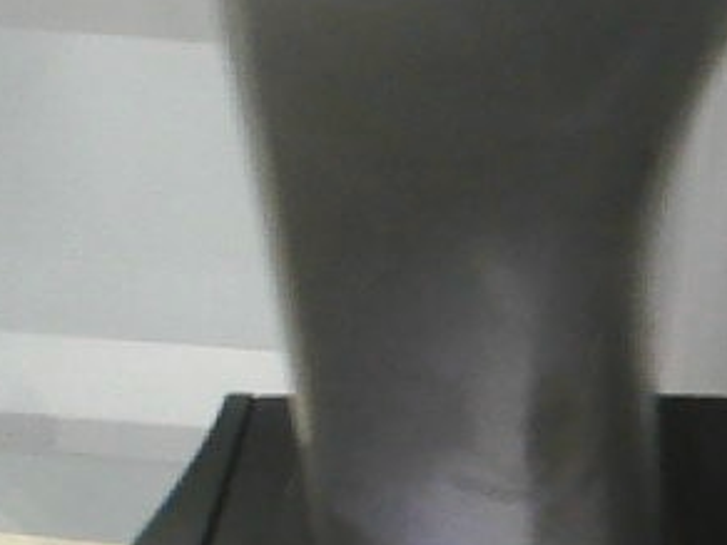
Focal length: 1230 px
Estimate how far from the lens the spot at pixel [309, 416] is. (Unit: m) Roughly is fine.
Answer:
approximately 0.08 meters
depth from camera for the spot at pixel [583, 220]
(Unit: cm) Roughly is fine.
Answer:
approximately 6 centimeters
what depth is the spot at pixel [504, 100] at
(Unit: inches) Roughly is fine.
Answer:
approximately 2 inches
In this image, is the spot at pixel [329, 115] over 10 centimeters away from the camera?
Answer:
nope
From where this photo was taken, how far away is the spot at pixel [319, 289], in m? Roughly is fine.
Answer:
approximately 0.07 meters
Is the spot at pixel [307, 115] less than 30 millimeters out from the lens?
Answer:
nope
